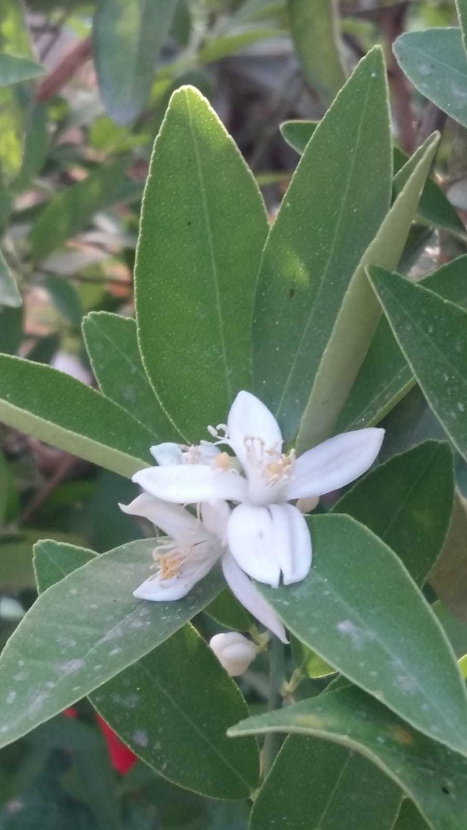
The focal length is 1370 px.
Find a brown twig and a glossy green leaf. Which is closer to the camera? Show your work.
Brown twig: at (65, 70), depth ≈ 35.9 cm
Glossy green leaf: at (320, 241), depth ≈ 19.6 cm
Compare the depths: 19.6 < 35.9
Closer: glossy green leaf
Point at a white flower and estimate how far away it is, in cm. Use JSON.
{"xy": [260, 486], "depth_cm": 19.0}
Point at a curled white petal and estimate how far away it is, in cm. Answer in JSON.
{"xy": [191, 483], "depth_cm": 18.6}
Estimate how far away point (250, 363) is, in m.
0.204
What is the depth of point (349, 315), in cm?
17.9
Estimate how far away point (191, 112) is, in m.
0.198
